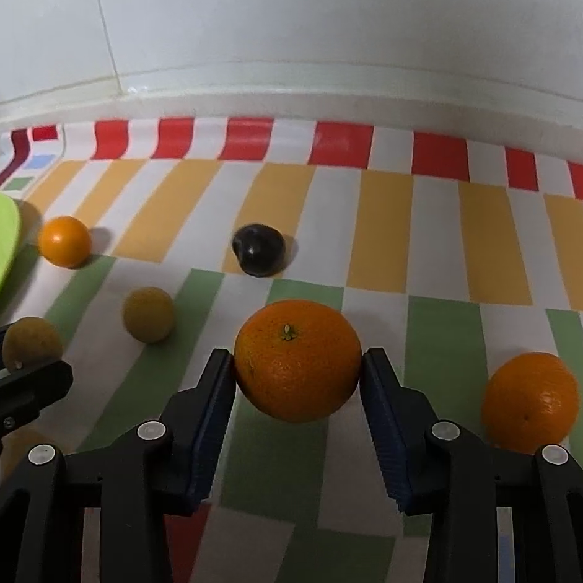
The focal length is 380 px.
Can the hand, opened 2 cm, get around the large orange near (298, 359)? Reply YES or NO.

NO

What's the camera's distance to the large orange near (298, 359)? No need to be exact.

Approx. 11 cm

